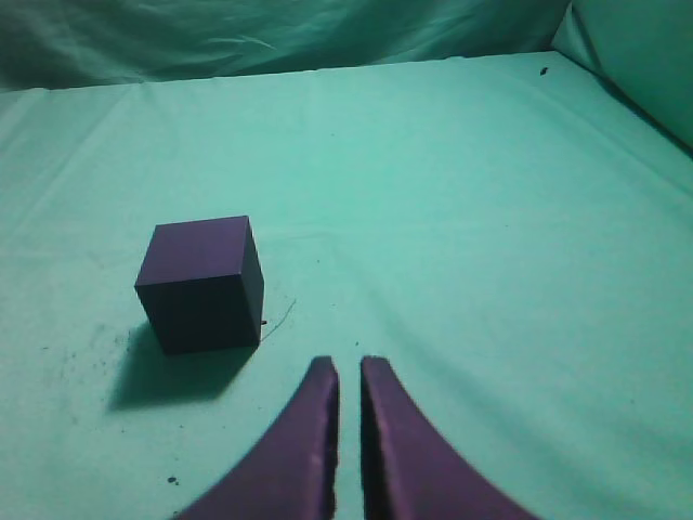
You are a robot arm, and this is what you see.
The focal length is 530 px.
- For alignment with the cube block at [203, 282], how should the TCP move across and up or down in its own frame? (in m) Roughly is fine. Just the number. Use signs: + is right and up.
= [-0.07, -0.06]
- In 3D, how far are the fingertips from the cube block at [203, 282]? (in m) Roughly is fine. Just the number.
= 0.16
